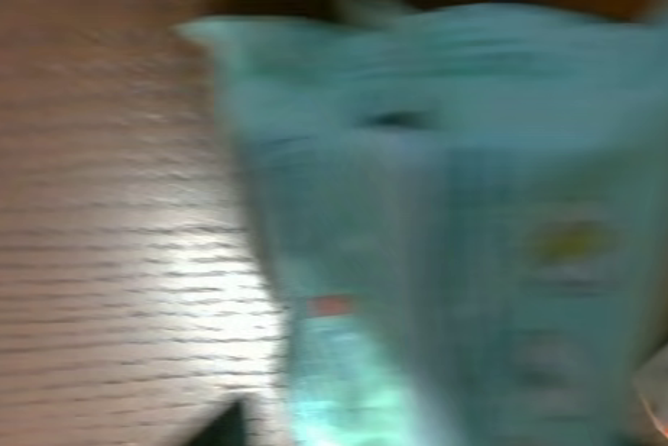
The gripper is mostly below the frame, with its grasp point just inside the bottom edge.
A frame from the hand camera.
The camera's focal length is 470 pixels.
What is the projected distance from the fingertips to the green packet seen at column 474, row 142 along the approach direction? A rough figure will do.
approximately 1 inch

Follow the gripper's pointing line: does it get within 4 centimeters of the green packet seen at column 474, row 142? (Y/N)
N

